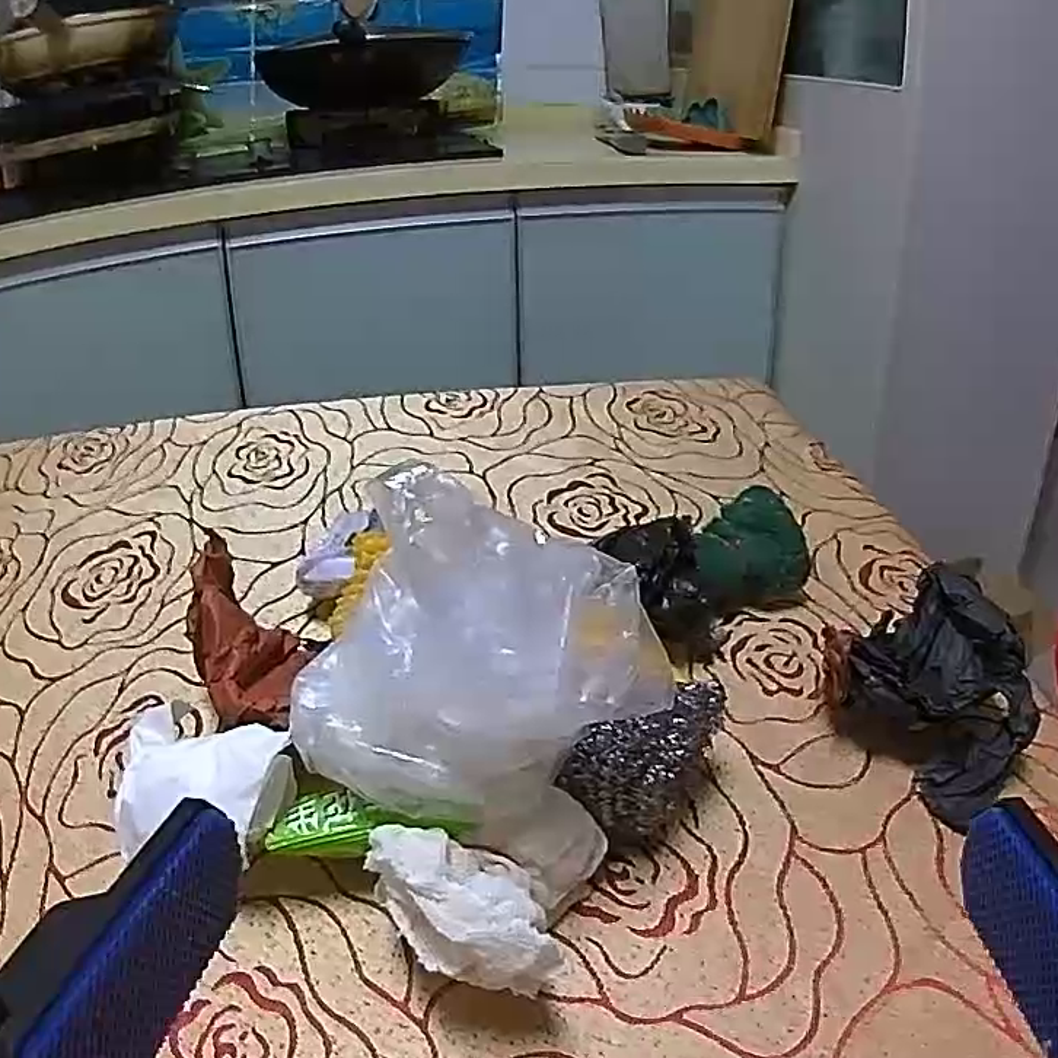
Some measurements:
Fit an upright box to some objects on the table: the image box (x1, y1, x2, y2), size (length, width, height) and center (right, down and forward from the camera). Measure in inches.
- crumpled white tissue: [364, 826, 567, 995], [1.9, 1.6, 2.2], [-0.7, 4.3, 8.7] in

